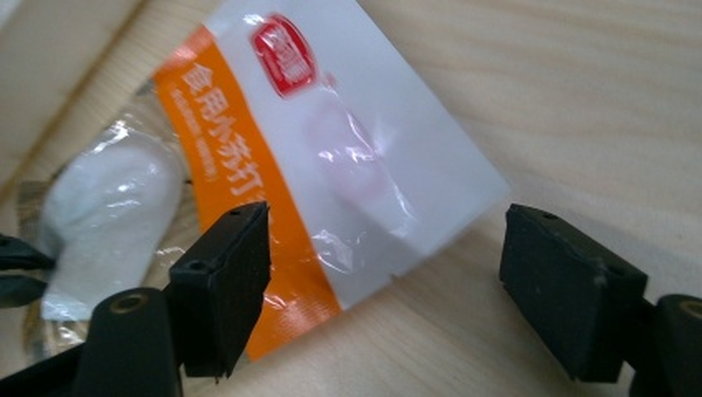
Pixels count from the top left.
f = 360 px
[request] Range to the spot at pixel (457,174)?
[A] 4.5 inches
[B] 2.1 inches
[reply] [A] 4.5 inches
[request] Tell me how far it is between the spot at pixel (350,336) and the spot at pixel (391,164).
[A] 1.2 inches
[B] 2.4 inches
[reply] [B] 2.4 inches
[request] How far away from the viewer does the spot at pixel (398,100) sit?
[A] 5.0 inches
[B] 1.6 inches
[C] 2.8 inches
[D] 0.9 inches
[reply] [A] 5.0 inches
